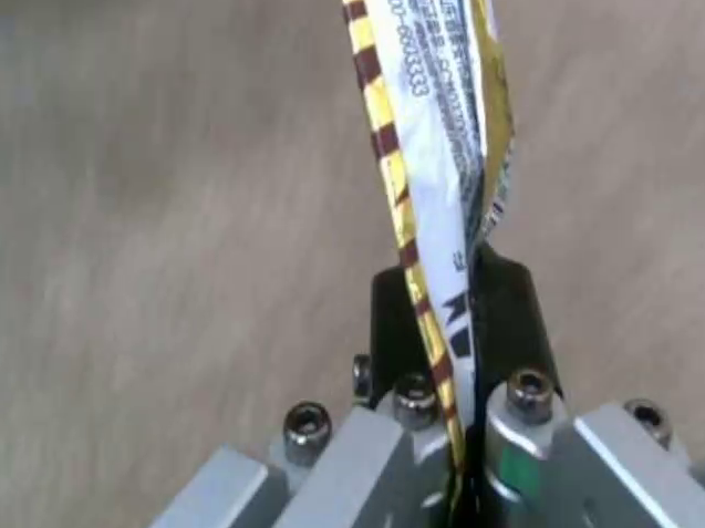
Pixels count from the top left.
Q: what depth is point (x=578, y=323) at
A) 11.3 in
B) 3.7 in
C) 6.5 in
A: A
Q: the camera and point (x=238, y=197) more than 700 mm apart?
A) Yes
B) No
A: B
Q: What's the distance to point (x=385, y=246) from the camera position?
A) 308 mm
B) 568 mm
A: A
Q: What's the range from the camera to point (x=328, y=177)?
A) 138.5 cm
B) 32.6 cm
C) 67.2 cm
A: B
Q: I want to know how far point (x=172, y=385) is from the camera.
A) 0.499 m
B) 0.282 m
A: B
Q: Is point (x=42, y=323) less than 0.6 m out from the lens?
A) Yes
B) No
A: A
